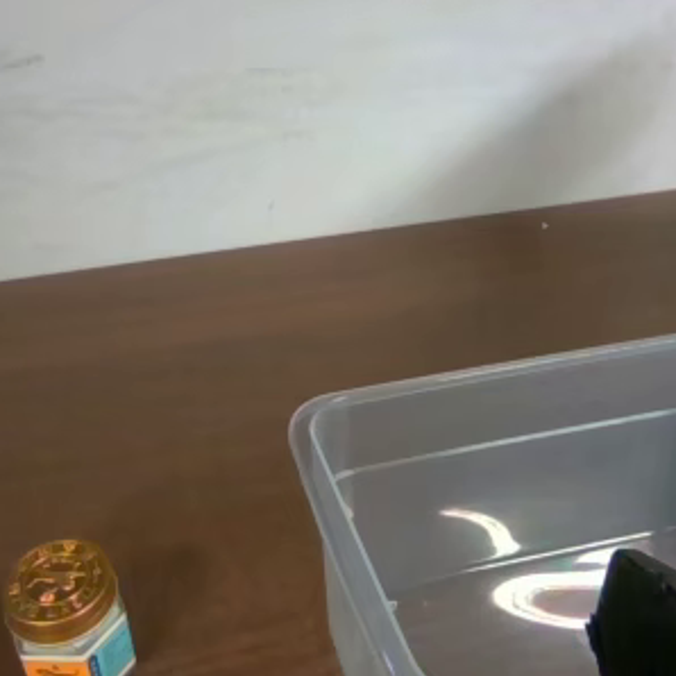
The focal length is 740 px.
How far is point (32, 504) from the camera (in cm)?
36.8
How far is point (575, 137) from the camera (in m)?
0.649
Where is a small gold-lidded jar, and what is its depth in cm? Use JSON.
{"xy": [66, 615], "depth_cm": 24.6}
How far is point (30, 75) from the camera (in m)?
0.543
